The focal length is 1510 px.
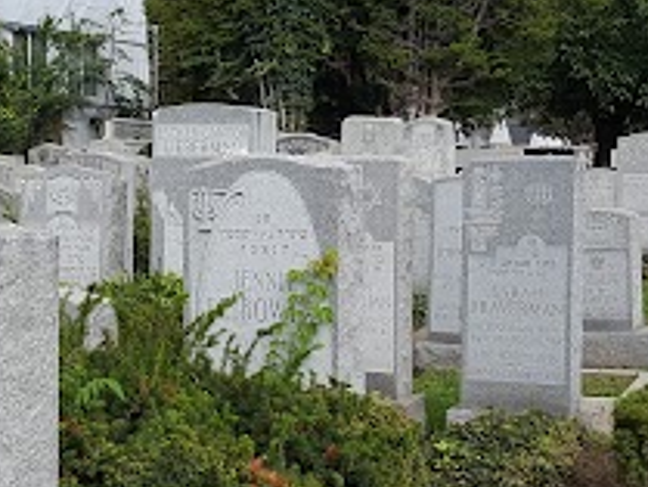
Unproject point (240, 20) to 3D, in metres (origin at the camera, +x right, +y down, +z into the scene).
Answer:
(-1.79, -4.73, 32.05)

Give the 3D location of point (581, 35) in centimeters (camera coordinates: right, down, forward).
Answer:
(546, -442, 3288)

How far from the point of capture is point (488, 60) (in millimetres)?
31727

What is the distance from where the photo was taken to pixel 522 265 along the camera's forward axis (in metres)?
9.76

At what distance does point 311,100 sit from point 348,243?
25.0 meters

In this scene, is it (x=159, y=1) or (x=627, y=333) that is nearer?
(x=627, y=333)

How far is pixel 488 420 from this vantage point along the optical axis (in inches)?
357

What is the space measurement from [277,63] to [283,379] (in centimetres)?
2586

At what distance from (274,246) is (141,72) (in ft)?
95.9

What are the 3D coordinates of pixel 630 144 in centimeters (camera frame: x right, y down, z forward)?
(422, -137, 2133)

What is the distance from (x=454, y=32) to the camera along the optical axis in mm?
31937

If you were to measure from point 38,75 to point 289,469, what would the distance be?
28.8 metres

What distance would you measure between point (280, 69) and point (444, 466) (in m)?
23.2

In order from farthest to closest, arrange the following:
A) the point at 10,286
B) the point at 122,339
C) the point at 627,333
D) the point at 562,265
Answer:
the point at 627,333 → the point at 562,265 → the point at 122,339 → the point at 10,286

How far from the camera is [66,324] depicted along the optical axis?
580cm

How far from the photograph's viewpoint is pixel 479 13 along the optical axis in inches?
1266

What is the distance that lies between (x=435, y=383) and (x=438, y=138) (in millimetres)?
11392

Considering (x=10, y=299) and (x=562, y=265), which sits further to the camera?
(x=562, y=265)

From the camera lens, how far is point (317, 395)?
585 centimetres

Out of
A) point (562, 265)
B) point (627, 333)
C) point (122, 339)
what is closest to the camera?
point (122, 339)

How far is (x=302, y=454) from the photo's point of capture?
537 cm

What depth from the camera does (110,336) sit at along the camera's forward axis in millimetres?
5878

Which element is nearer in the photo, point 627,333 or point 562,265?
point 562,265
